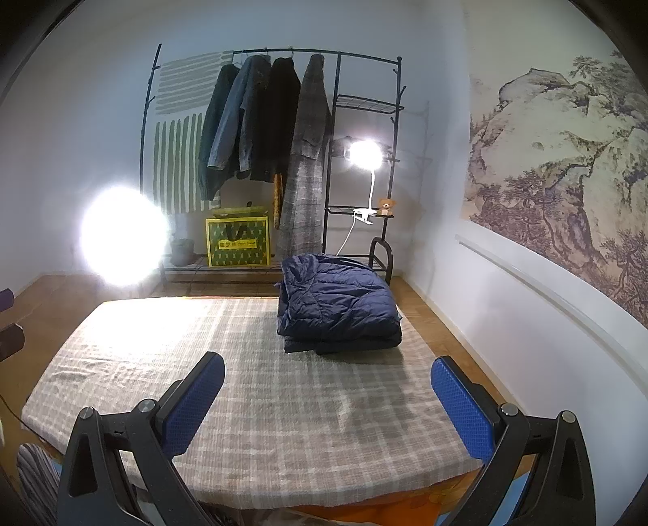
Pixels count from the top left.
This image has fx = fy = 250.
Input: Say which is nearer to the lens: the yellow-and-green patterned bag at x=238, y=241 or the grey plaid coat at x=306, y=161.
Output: grey plaid coat
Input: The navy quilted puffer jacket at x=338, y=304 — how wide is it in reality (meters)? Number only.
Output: 0.291
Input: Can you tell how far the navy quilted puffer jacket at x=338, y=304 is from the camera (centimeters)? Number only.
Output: 60.1
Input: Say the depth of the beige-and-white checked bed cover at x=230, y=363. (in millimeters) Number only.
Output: 541
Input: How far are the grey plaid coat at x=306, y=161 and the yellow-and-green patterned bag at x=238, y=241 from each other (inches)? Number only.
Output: 20.9
